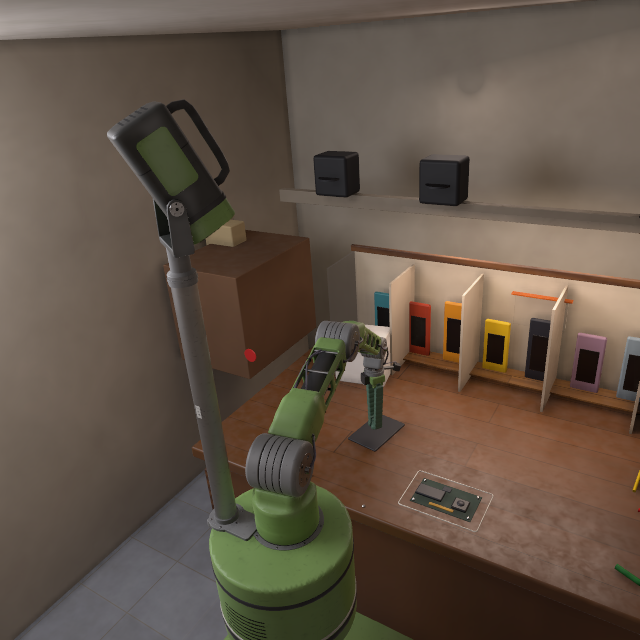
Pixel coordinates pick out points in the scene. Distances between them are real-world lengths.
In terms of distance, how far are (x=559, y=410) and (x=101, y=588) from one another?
2098mm

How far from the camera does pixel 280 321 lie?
272.5cm

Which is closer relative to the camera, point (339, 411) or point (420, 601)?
point (420, 601)

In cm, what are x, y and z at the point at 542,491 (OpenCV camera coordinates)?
(71.9, 55.4, 183.4)

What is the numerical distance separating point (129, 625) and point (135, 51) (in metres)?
2.354

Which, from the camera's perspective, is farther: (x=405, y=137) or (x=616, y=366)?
(x=405, y=137)

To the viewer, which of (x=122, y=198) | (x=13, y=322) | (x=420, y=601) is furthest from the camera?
(x=122, y=198)

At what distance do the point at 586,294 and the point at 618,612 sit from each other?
115.3cm

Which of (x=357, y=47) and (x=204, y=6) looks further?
(x=357, y=47)

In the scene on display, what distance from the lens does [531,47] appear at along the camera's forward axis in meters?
2.487

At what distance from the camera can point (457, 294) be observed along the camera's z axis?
2.474 metres

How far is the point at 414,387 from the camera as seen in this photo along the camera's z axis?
2.430 m

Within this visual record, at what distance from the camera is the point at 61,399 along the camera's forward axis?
2308 mm

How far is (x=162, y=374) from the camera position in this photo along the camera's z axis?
9.092ft

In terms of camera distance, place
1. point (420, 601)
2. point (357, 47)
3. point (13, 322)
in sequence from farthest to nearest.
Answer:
point (357, 47), point (13, 322), point (420, 601)

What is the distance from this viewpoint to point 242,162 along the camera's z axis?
299.8 cm

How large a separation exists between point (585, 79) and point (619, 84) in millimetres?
136

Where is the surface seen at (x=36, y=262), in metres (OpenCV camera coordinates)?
(-1.054, -0.214, 2.111)

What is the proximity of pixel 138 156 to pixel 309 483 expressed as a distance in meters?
0.793

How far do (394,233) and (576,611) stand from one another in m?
2.114

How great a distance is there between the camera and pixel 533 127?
2.613 meters

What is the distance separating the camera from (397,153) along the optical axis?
3.011 m

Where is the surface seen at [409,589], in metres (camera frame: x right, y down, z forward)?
(0.301, 0.905, 1.907)
